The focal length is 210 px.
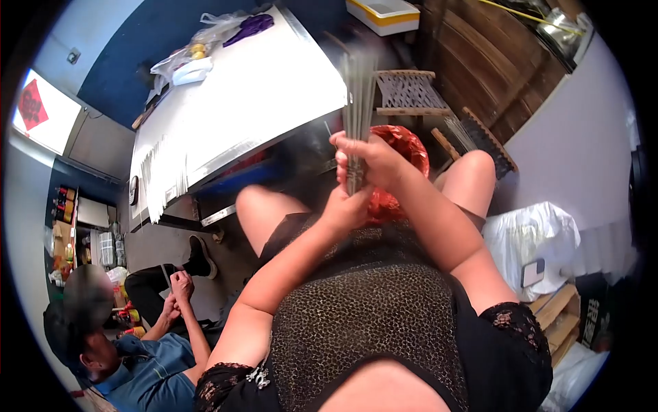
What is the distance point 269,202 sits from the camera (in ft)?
1.604

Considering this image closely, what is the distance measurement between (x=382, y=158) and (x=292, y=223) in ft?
0.916

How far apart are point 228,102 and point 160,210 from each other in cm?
37.7

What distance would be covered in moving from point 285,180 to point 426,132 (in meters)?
0.661

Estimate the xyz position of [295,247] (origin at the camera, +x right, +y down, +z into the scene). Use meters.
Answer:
(-0.052, 0.081, 0.344)

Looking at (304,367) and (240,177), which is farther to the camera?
(240,177)

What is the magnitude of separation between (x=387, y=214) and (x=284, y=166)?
0.555m

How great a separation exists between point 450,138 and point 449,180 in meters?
0.276

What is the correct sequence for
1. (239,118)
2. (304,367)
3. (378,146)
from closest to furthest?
1. (304,367)
2. (378,146)
3. (239,118)

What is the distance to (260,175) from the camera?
898mm

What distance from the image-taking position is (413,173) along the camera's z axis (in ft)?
1.027

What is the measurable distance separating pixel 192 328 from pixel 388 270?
589mm

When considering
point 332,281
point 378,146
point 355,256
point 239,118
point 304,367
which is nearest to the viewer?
point 304,367

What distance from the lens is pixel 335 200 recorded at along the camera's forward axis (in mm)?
353

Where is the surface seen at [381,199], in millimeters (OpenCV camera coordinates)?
(162, 1, 599)

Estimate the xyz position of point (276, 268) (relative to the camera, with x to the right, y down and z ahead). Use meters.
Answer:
(-0.082, 0.114, 0.329)

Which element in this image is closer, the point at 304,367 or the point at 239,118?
the point at 304,367

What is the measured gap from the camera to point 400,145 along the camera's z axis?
65.8 cm

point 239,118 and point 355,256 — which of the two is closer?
point 355,256

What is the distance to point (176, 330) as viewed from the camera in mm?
524

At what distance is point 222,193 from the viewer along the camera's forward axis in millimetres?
963

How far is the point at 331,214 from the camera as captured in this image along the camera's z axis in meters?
0.346

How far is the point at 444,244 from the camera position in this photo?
29.8cm
